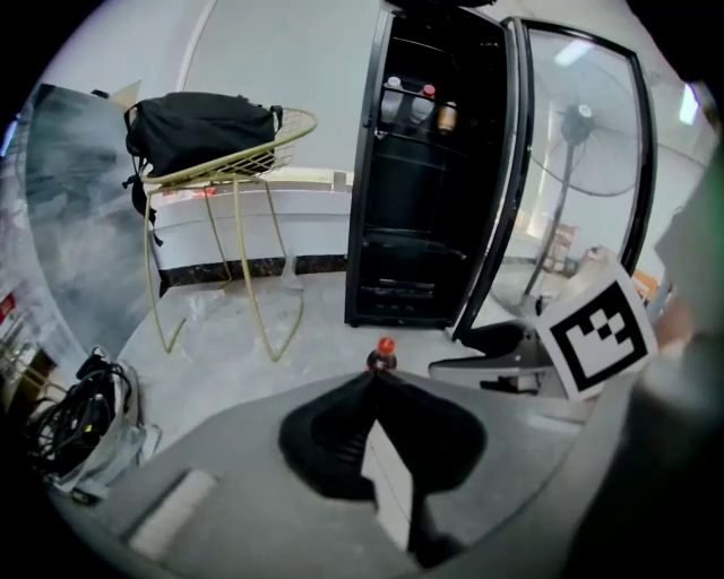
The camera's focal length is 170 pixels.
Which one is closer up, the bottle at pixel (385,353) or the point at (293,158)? the bottle at pixel (385,353)
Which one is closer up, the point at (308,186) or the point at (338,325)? the point at (338,325)
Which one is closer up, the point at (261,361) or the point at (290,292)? the point at (261,361)
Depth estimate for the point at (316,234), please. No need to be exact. 79 cm
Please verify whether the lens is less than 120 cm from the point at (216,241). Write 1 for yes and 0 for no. 1
